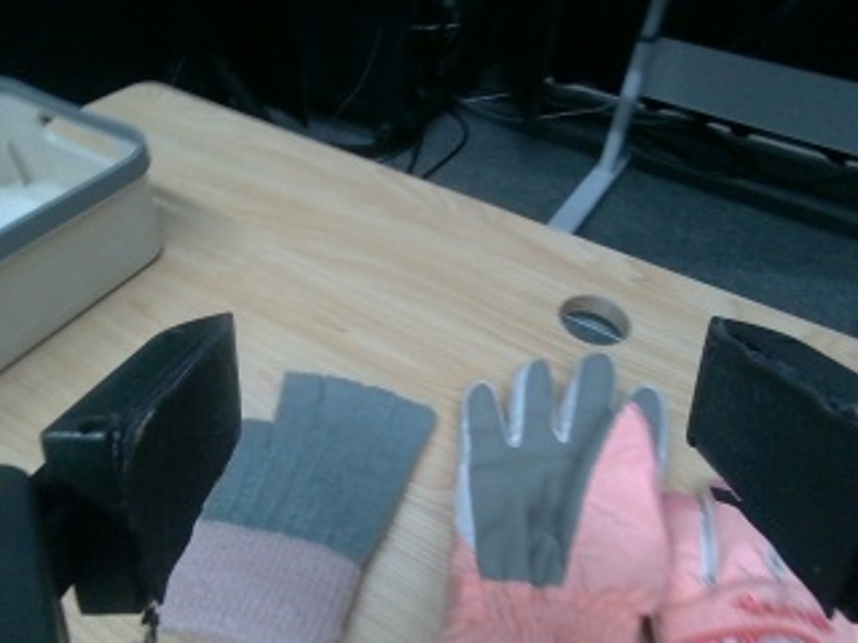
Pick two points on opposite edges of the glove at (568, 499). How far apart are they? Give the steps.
True span: about 9.1 cm
Edges: (457, 499), (658, 499)
Span in pixels = 658 - 457 = 201 px
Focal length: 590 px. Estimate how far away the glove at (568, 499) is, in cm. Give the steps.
Distance = focal length * true span / span in pixels = 590 * 9.1 / 201 = 26.7 cm
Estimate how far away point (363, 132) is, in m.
1.708
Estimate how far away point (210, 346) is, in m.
0.083
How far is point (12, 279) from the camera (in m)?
0.333
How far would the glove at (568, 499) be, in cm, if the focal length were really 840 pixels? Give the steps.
Distance = focal length * true span / span in pixels = 840 * 9.1 / 201 = 38.0 cm
